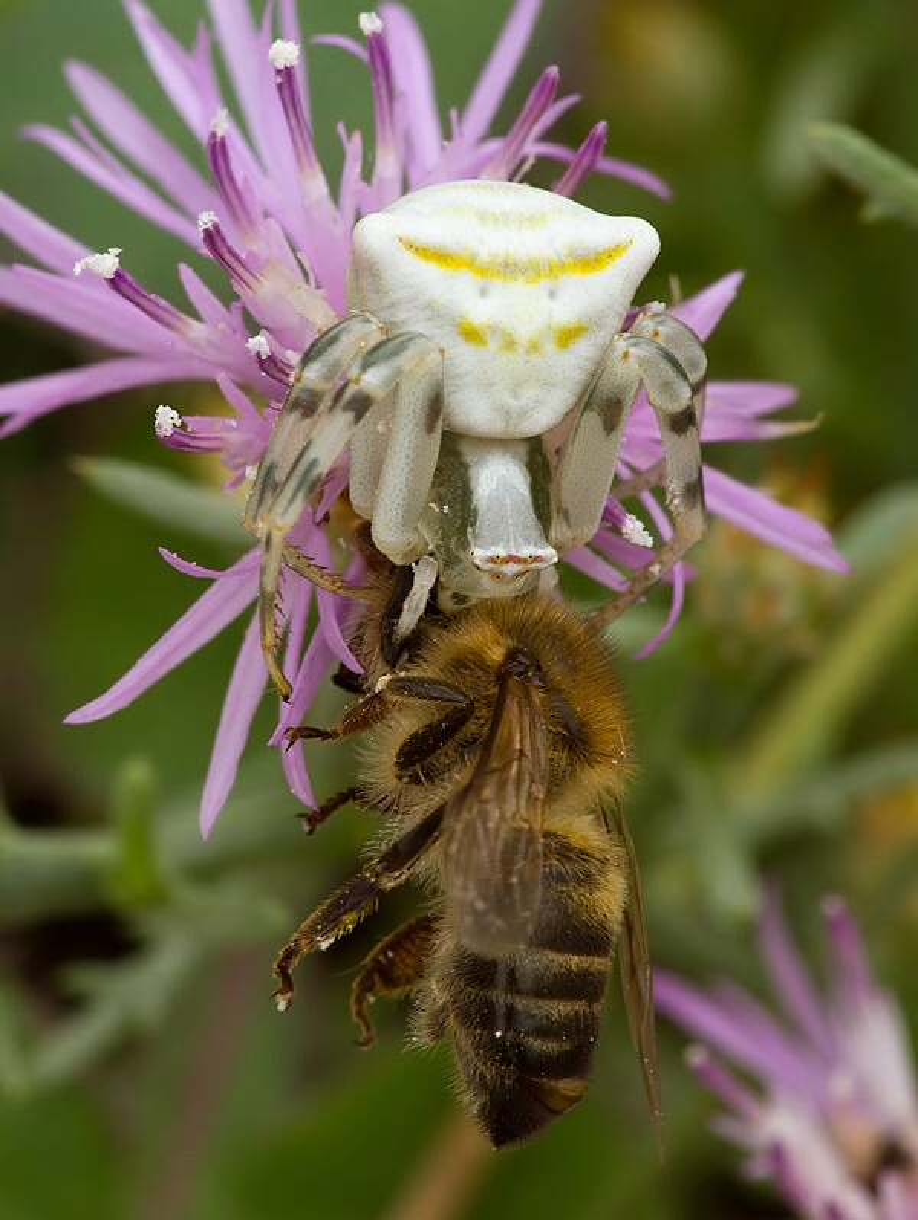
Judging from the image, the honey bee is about 0.4 inches long.
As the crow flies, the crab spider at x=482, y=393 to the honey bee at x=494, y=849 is 0.4 inches.
